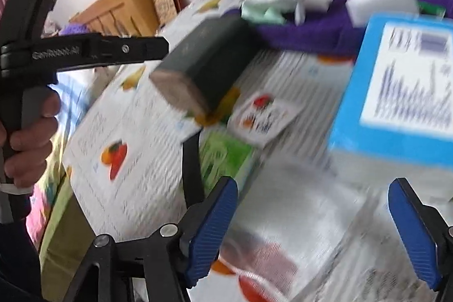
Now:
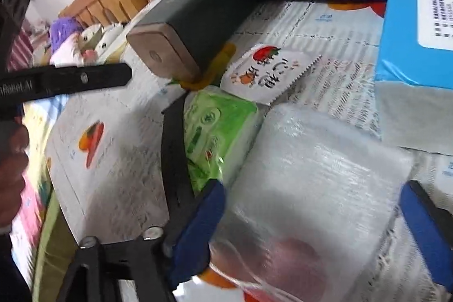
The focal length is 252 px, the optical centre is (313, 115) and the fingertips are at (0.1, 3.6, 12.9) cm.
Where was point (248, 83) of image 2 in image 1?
[248, 128]
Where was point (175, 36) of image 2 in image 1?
[192, 83]
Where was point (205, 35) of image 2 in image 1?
[215, 82]
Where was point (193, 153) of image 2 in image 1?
[206, 181]
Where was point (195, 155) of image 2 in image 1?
[208, 182]
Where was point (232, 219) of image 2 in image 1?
[236, 227]
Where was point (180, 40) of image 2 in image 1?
[196, 87]
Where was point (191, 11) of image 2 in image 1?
[205, 63]
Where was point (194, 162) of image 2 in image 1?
[207, 187]
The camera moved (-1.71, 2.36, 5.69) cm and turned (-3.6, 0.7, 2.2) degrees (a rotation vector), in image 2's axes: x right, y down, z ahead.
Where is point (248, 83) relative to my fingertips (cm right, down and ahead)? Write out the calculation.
Match in image 1: (248, 128)
Lens distortion: small
With the camera's turn undone = (248, 128) rotated by (3.6, -0.7, -2.2) degrees = (245, 115)
Shift in y = 115 - 83 = 32 px
Pixels from centre = 115 - 115 = 0 px
Depth = (focal length × move down - pixels from centre × move ahead) / shift = (252 × 2.36 - 0 × 5.69) / 32 = (594.72 - 0) / 32 = 594.72 / 32 = 18.6 cm
Right of the camera ≈ -5.0 cm
Down from the camera ≈ -2.4 cm
From the fingertips = (right, down, depth) - fingertips = (-5.0, -2.4, 18.6) - (0.1, 3.6, 12.9) = (-5.1, -6.0, 5.7) cm
Between the fingers? no
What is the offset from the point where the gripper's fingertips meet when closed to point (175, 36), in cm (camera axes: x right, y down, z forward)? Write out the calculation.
Match in image 1: (192, 83)
Lens distortion: too large to triangulate
Depth ≈ 17.4 cm
Right of the camera ≈ -11.2 cm
Down from the camera ≈ -6.4 cm
From the fingertips = (right, down, depth) - fingertips = (-11.2, -6.4, 17.4) - (0.1, 3.6, 12.9) = (-11.3, -10.0, 4.5) cm
Between the fingers? no
